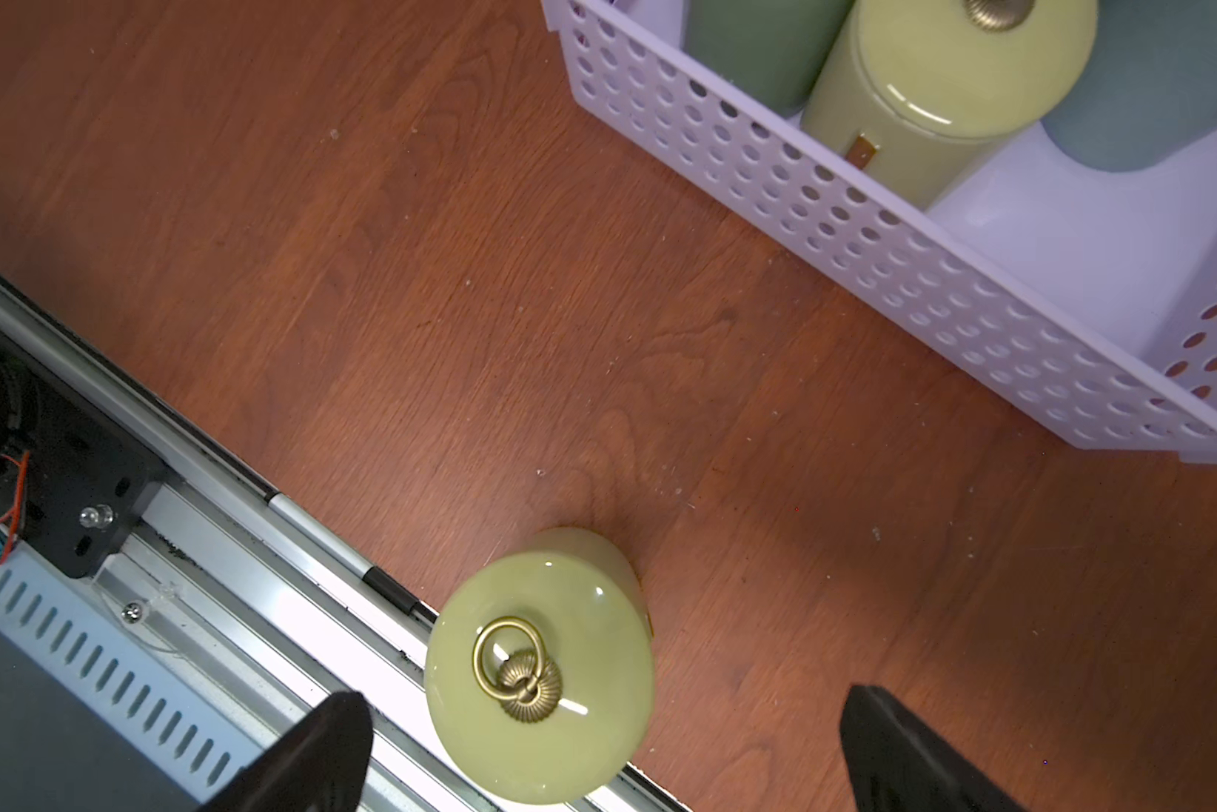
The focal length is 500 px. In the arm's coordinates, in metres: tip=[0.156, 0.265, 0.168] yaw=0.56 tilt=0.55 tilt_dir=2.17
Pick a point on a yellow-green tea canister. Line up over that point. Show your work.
Yellow-green tea canister: pixel (538, 668)
Spot straight below the gripper: (618, 620)
Gap right in the picture ≈ -0.025 m
Gap up in the picture ≈ -0.012 m
Picture right, in the arm's axes = (cos(yaw), sin(yaw)) = (cos(0.56), sin(0.56)) = (0.847, 0.531)
Picture up, in the arm's axes = (-sin(yaw), cos(yaw)) = (-0.531, 0.847)
Move = gap right · picture right + gap up · picture up = -0.025 · (0.847, 0.531) + (-0.012) · (-0.531, 0.847) = (-0.015, -0.023) m
Target = tip + move = (0.156, 0.265) + (-0.015, -0.023) = (0.141, 0.242) m
Distance to move = √((-0.015)² + (-0.023)²) = 0.027 m
Already lined up (within 0.02 m)? 0.027 ≥ 0.02, so no
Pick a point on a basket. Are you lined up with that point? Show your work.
Basket: pixel (845, 231)
Spot straight below the gripper: (618, 620)
Gap right in the picture ≈ 0.096 m
Gap up in the picture ≈ 0.142 m
Picture right, in the arm's axes = (cos(yaw), sin(yaw)) = (cos(0.56), sin(0.56)) = (0.847, 0.531)
Picture up, in the arm's axes = (-sin(yaw), cos(yaw)) = (-0.531, 0.847)
Move = gap right · picture right + gap up · picture up = 0.096 · (0.847, 0.531) + 0.142 · (-0.531, 0.847) = (0.006, 0.171) m
Target = tip + move = (0.156, 0.265) + (0.006, 0.171) = (0.162, 0.436) m
Distance to move = √(0.006² + 0.171²) = 0.171 m
Lined up (within 0.02 m)? 0.171 ≥ 0.02, so no
